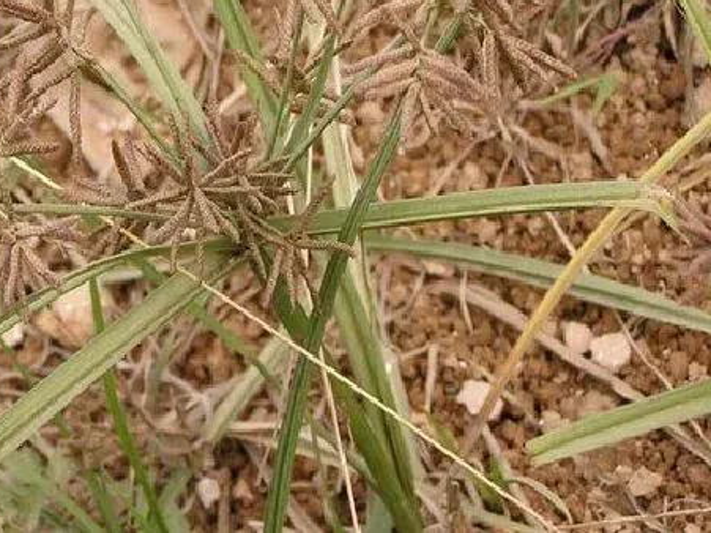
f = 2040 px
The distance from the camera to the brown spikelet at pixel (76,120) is 21.6 inches.
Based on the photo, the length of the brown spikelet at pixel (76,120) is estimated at 1.1 inches.
